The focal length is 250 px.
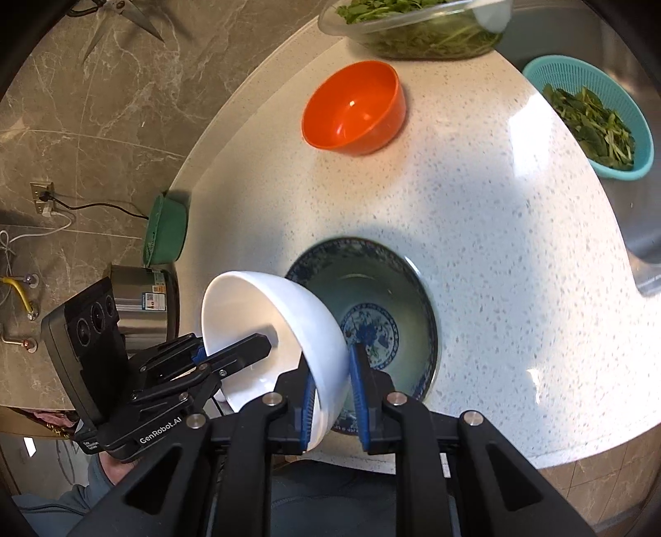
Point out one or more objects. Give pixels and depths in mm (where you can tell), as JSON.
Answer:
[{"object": "blue patterned dish", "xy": [372, 306], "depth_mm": 212}, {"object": "teal colander", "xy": [599, 120]}, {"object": "orange bowl", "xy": [355, 108], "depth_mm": 228}]

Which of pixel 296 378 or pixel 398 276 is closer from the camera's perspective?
pixel 296 378

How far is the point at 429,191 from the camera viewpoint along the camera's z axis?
0.19 metres

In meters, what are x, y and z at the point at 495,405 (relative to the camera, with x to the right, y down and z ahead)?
(0.123, 0.088, 0.145)

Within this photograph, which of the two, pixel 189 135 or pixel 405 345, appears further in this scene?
pixel 189 135

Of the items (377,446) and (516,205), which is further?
(516,205)

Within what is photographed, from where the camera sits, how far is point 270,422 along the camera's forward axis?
0.227 ft

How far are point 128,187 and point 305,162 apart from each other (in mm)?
554

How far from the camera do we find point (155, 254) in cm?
51.7

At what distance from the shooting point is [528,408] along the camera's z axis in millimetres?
127

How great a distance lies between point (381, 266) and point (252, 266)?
221 mm

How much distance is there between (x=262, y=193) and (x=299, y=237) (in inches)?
4.59

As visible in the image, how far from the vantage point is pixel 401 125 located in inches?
7.51

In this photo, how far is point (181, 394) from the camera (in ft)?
0.41

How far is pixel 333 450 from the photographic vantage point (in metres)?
0.24

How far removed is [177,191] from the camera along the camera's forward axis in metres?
0.56

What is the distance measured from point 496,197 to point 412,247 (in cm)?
8.2

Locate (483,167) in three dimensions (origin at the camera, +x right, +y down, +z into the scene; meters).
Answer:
(0.122, -0.096, 0.159)
